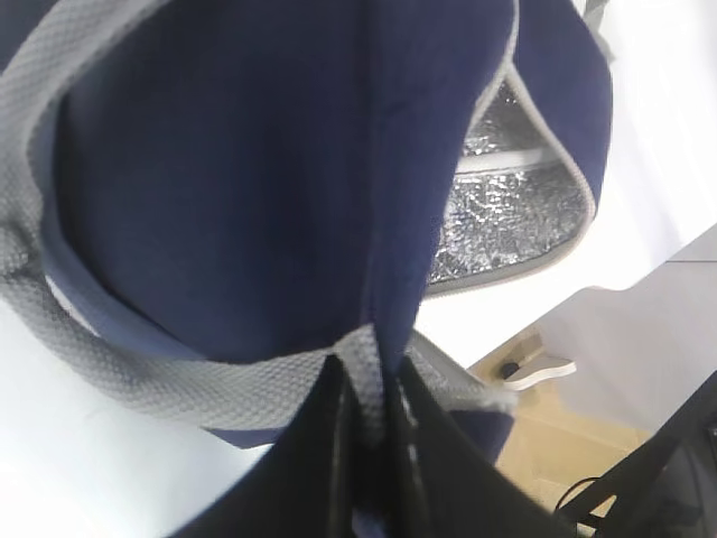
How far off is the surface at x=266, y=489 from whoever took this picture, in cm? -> about 7.0 cm
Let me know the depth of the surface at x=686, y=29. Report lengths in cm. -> about 50.4 cm
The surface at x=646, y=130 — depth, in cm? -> about 46.9 cm
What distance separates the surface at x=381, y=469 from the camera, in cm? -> about 9.6 cm
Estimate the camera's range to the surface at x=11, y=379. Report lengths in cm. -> about 22.6 cm
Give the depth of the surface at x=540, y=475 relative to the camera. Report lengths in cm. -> about 151.9 cm
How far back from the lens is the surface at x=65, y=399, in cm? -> about 23.7 cm
